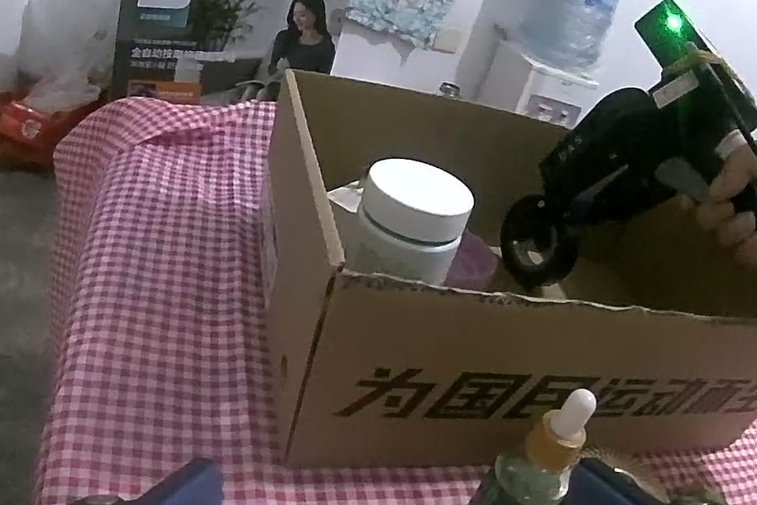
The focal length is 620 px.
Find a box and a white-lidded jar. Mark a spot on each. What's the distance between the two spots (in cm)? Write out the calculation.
Box: at (686, 342), depth ≈ 27.4 cm
White-lidded jar: at (414, 211), depth ≈ 27.0 cm
Difference in the image plane ≈ 14.3 cm
Depth difference = 27.4 - 27.0 = 0.4 cm
Distance = √(difference in the image plane² + depth difference²) = √(14.3² + 0.4²) = 14.3 cm
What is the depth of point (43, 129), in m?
1.14
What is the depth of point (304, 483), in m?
0.27
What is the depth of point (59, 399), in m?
0.26
